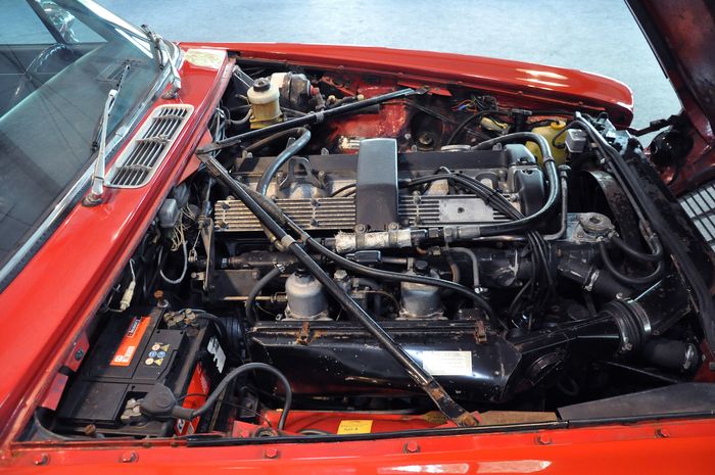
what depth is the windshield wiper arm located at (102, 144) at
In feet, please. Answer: Approx. 4.5 feet
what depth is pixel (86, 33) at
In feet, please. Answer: Approx. 5.4 feet
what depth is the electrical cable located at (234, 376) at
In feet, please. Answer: Approx. 3.9 feet
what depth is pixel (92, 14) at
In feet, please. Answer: Approx. 5.5 feet
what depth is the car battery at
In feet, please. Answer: Approx. 3.9 feet
